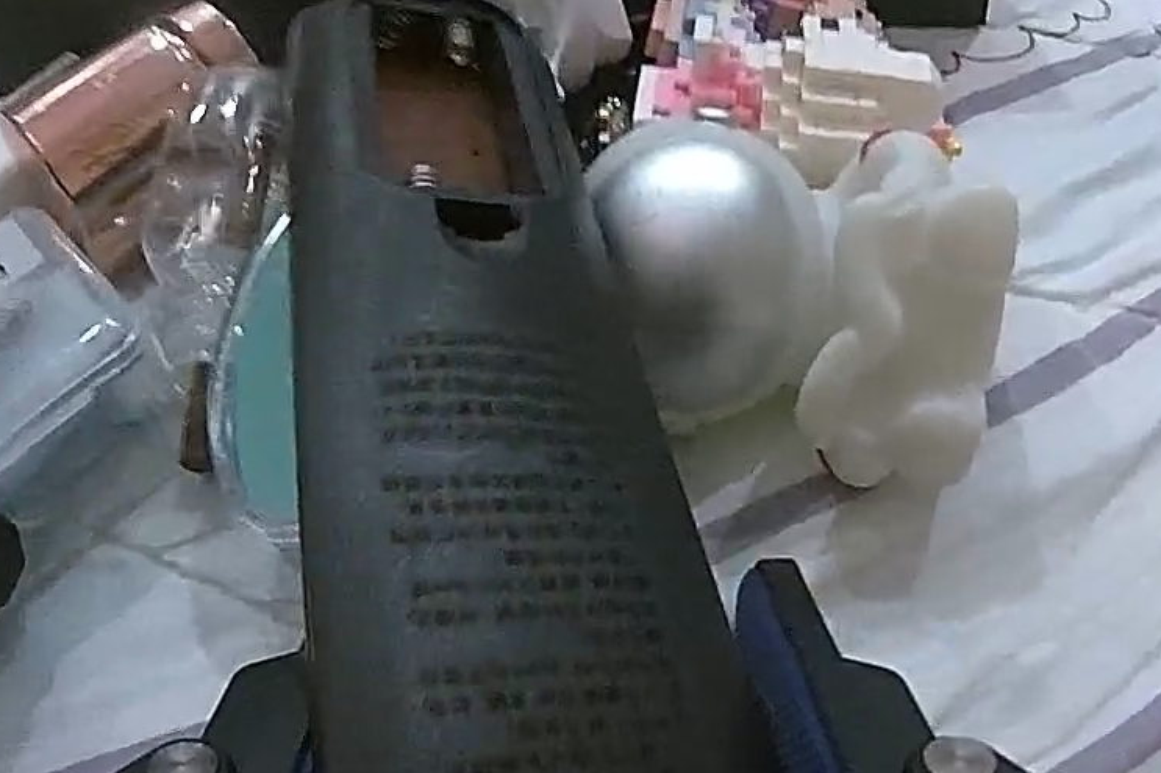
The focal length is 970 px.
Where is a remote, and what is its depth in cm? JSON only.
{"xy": [496, 463], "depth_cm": 9.9}
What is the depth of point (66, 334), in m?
0.15
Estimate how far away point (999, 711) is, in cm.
11.6
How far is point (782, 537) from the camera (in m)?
0.14
